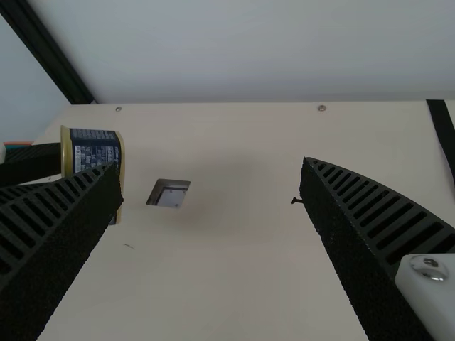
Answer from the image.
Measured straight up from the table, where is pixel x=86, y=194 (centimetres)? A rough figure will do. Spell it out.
twenty-seven centimetres

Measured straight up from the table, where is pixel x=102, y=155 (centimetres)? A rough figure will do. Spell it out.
nineteen centimetres

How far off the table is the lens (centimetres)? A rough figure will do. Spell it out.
thirty-four centimetres

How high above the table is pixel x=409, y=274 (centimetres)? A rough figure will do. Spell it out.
twenty-seven centimetres

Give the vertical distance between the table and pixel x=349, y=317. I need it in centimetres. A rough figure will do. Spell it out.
zero centimetres

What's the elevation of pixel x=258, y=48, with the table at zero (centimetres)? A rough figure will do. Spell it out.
eight centimetres

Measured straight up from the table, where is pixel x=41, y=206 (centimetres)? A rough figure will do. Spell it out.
twenty-eight centimetres

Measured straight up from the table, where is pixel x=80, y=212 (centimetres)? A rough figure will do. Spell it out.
twenty-seven centimetres

